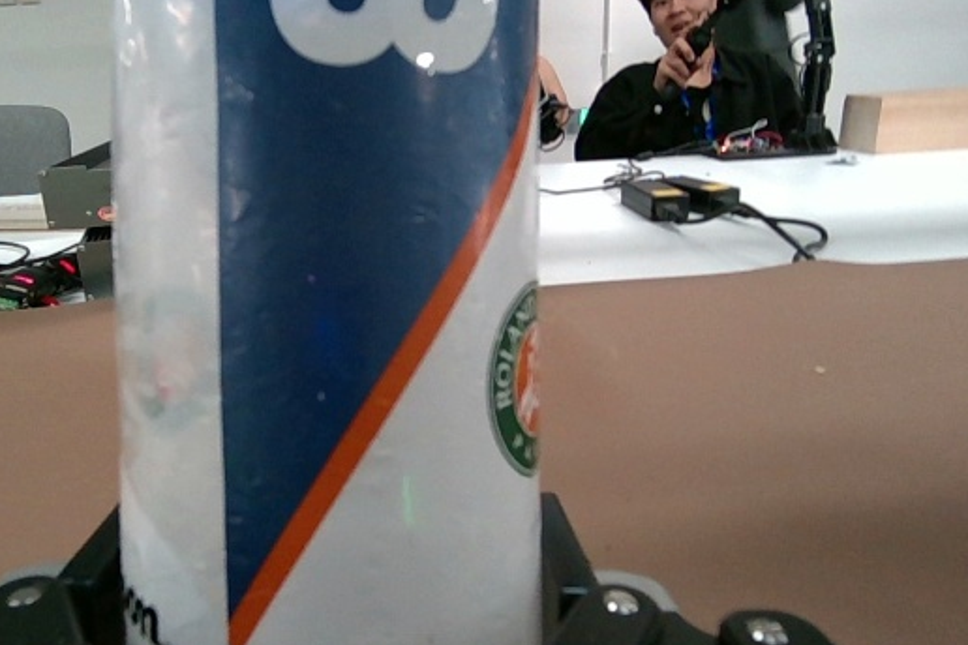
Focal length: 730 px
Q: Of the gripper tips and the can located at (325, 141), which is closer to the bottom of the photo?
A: the gripper tips
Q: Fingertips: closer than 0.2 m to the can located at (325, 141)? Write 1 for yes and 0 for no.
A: 1
